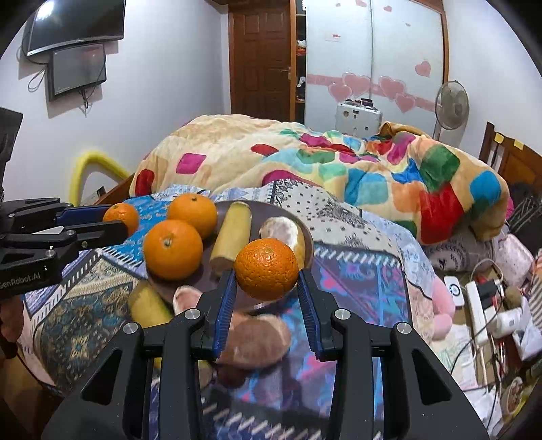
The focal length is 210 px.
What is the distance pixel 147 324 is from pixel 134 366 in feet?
0.357

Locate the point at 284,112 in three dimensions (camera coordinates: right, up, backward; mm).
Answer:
(242, 1400, -2352)

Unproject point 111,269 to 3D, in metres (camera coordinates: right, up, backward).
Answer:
(-0.207, -0.061, -0.223)

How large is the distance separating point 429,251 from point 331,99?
5.718 ft

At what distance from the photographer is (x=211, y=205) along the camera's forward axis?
25.4 cm

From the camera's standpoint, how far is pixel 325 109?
5.604ft

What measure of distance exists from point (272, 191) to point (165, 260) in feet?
0.947

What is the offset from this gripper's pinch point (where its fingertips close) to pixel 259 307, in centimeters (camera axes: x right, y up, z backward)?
(-0.5, -3.2, -3.6)

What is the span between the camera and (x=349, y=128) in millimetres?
1434

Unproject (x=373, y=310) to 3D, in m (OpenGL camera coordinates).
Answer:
(0.109, -0.086, -0.177)

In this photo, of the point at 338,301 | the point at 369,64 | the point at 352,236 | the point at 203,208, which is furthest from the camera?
the point at 369,64

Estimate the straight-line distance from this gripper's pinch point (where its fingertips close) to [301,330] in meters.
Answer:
0.078

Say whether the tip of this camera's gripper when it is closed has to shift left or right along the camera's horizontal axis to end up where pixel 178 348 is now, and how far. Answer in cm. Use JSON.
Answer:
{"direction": "left", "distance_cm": 3.0}

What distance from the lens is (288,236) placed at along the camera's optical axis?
0.218 m

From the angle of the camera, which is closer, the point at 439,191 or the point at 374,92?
the point at 439,191

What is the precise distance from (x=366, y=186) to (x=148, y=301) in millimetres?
518

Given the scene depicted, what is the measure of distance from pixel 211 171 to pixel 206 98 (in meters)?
2.076

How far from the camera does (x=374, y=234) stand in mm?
267

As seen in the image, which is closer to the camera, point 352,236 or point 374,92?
point 352,236

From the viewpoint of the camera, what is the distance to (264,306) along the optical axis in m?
0.166

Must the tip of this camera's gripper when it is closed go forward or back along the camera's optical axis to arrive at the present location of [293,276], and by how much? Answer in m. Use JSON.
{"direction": "back", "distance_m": 0.020}

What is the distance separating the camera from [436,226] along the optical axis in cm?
38.7

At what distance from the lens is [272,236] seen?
9.32 inches

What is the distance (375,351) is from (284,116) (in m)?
2.718

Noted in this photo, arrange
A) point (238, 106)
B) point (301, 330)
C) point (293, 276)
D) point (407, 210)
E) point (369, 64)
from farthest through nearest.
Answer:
point (238, 106)
point (369, 64)
point (407, 210)
point (301, 330)
point (293, 276)

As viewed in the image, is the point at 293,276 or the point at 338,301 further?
the point at 338,301

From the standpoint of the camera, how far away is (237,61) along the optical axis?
6.812 ft
